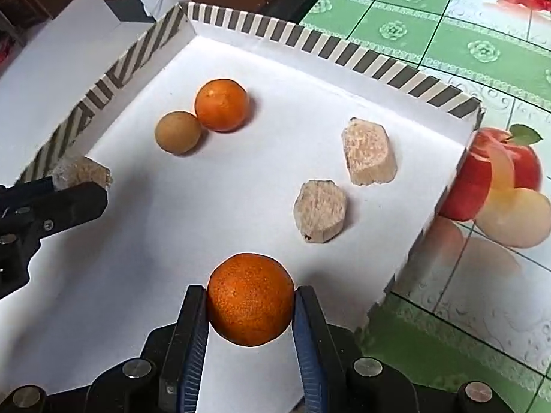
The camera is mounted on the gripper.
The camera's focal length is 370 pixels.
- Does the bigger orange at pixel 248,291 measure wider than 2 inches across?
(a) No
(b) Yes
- a
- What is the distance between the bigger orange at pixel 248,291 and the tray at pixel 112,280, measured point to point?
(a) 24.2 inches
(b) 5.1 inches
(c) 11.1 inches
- b
